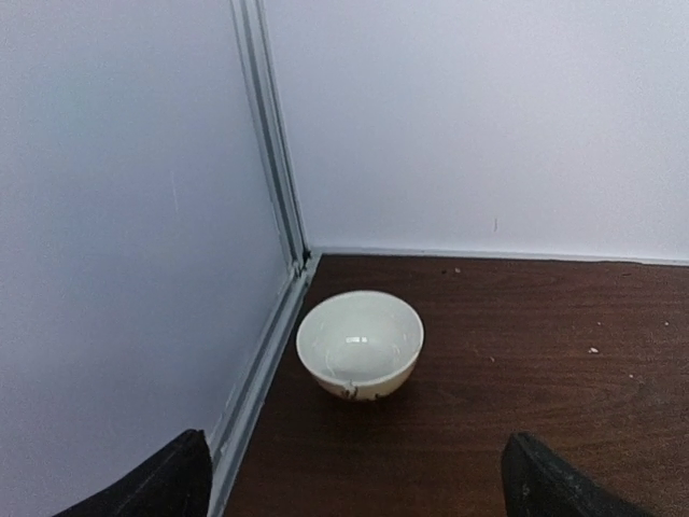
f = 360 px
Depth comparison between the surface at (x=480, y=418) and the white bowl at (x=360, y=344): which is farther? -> The white bowl at (x=360, y=344).
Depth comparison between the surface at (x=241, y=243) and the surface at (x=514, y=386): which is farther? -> The surface at (x=241, y=243).
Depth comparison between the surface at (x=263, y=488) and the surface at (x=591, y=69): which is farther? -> The surface at (x=591, y=69).
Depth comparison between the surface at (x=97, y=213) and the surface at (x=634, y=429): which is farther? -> The surface at (x=634, y=429).
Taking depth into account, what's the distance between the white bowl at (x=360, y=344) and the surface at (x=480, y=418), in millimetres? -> 145mm.
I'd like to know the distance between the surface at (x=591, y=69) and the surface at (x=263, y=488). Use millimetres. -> 596mm.
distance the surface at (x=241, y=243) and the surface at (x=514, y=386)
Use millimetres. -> 351mm.
